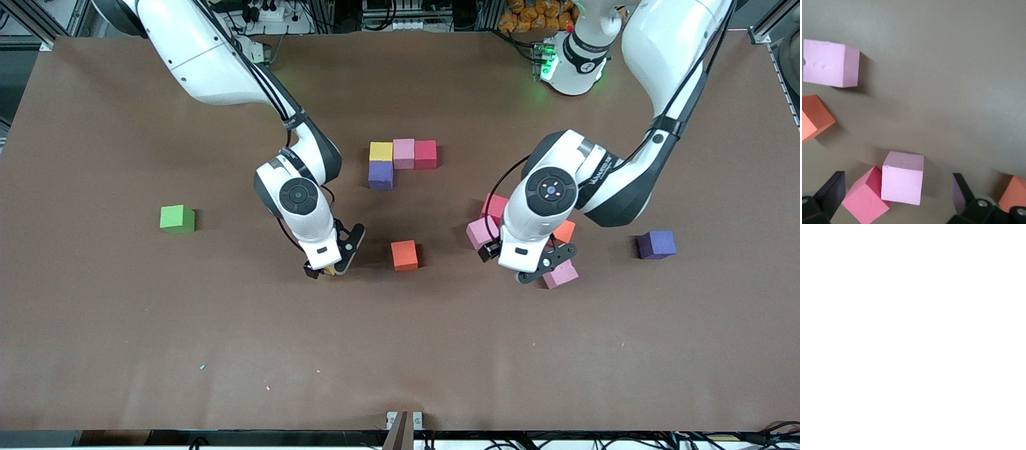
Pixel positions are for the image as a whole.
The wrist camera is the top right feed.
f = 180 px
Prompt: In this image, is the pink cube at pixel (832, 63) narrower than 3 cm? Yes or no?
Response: no

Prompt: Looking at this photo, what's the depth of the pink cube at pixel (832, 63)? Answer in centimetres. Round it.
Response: ~26 cm

